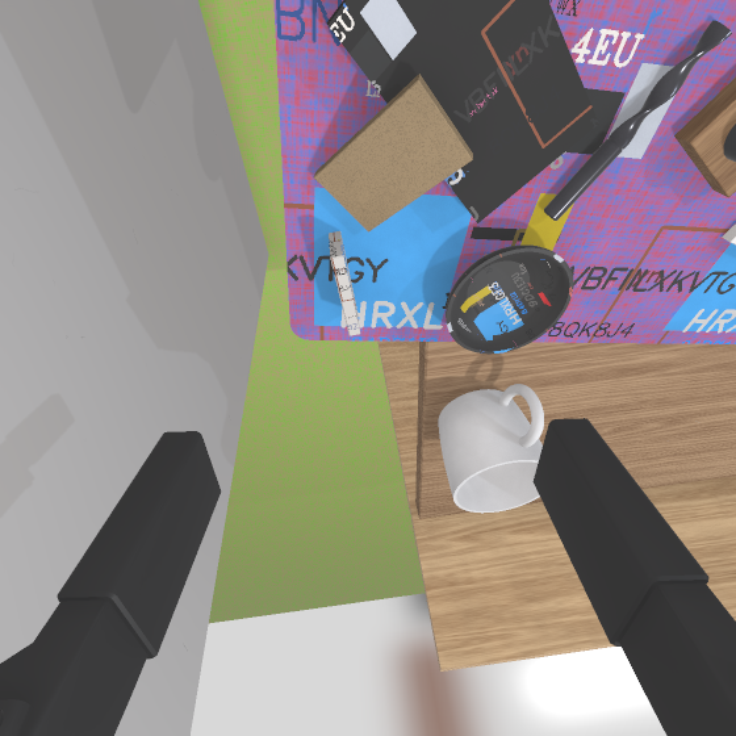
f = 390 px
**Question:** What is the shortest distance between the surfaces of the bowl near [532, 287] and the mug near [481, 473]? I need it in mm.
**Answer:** 44

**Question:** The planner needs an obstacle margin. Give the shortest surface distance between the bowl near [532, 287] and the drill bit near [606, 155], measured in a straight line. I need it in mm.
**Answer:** 19

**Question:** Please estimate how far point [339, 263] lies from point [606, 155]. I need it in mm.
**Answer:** 175

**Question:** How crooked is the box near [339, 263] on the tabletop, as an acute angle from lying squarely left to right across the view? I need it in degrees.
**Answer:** 81

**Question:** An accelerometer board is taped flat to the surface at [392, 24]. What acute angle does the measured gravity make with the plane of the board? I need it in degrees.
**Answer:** 90

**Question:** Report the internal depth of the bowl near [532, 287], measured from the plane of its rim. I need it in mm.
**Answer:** 24

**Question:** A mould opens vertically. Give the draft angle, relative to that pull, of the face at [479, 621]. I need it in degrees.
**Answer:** 0

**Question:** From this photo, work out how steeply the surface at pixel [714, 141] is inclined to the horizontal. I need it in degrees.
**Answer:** 0

